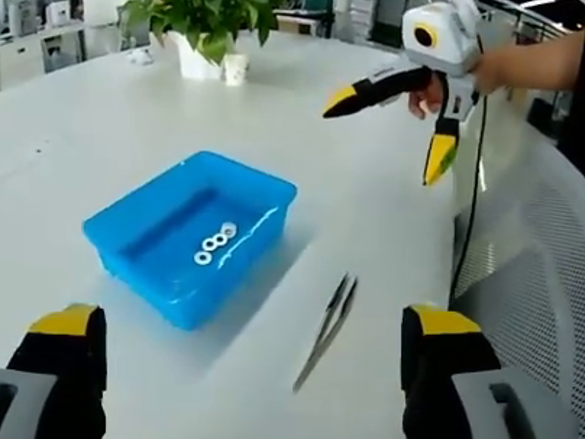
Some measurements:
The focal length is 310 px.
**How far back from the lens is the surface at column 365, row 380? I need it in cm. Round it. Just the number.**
21

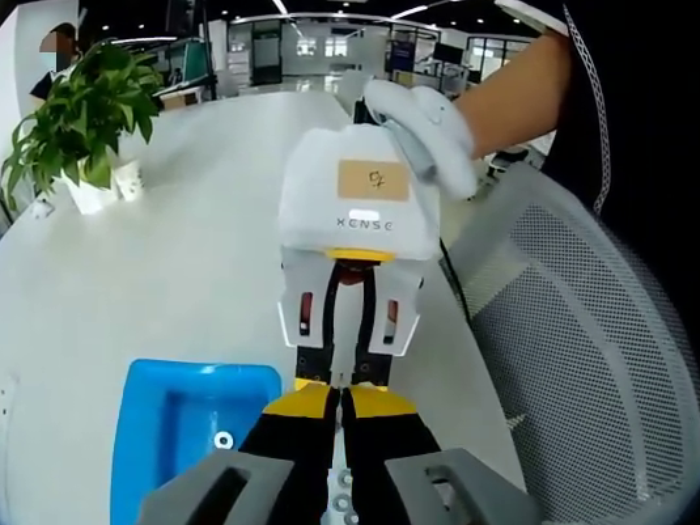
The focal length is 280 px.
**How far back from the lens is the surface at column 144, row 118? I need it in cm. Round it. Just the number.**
38

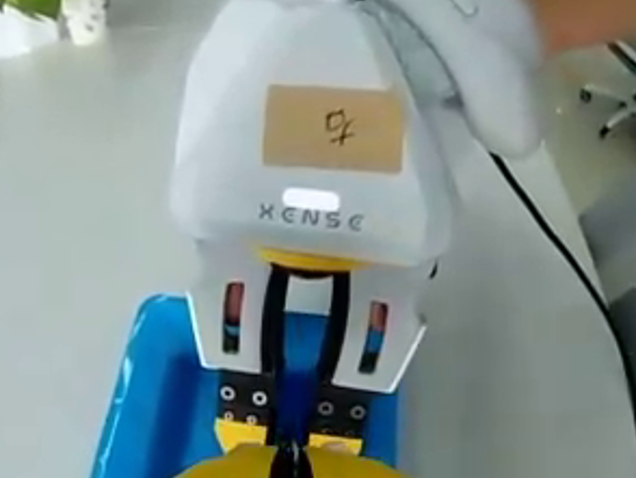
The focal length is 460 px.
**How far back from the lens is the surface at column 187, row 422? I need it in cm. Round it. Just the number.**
22

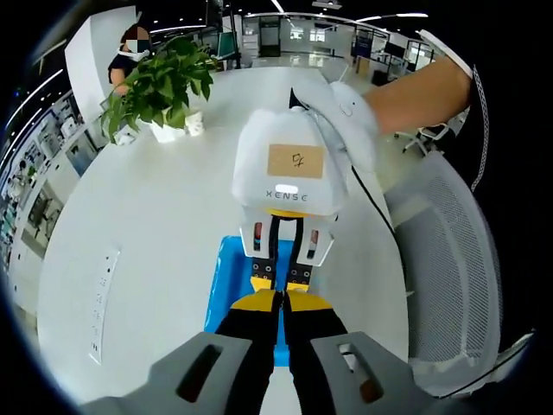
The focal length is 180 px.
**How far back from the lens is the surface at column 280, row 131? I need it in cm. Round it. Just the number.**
8

